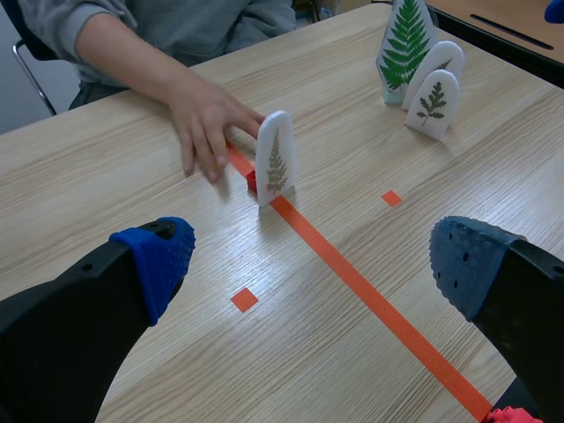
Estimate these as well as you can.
I want to know how far the leaf card at 275,159 is from the camera. (in centimetres) Just the number. -> 36.3
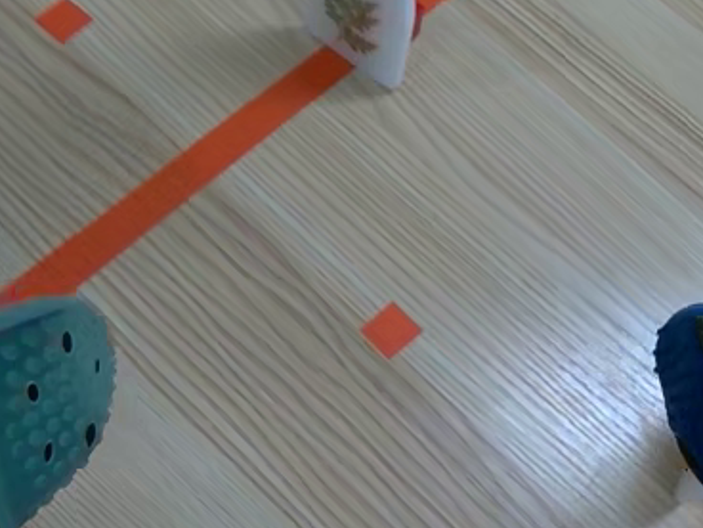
I want to know how far the spot at 77,377 is from the camera. (in centimetres) Just the number. -> 11.1
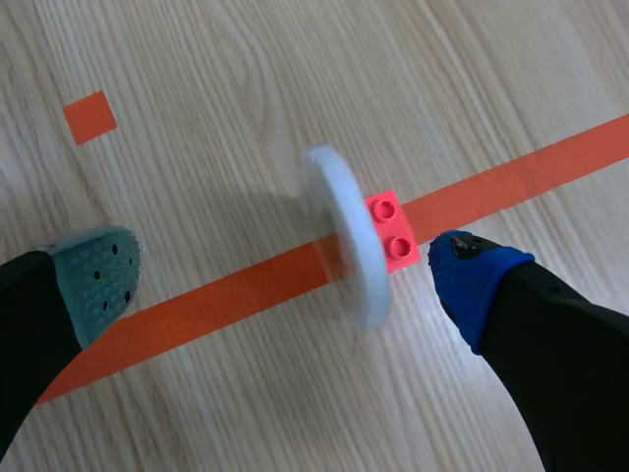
I want to know how far the spot at 211,437 is from the camera. (in centimetres) Just the number. -> 15.9
